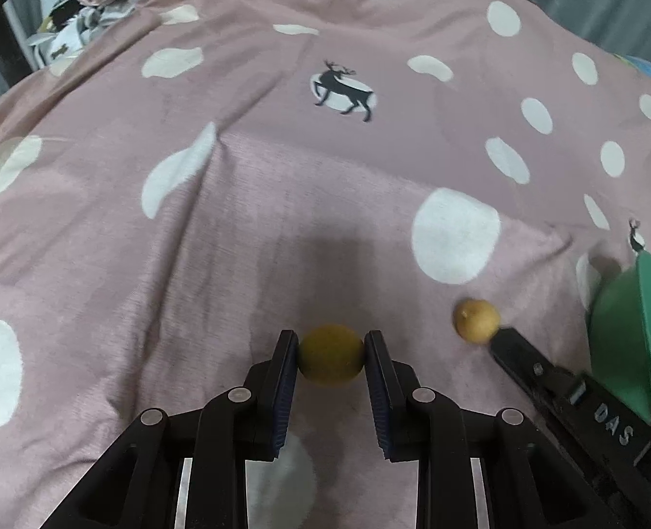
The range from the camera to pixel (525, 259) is 187 millimetres.
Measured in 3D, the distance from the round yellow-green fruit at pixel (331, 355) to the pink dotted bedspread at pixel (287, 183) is 99 millimetres.
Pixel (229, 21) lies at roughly 276 millimetres from the camera.
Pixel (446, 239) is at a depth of 180 millimetres.
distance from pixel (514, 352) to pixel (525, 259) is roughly 92 millimetres
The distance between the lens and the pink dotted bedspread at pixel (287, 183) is 163 millimetres.
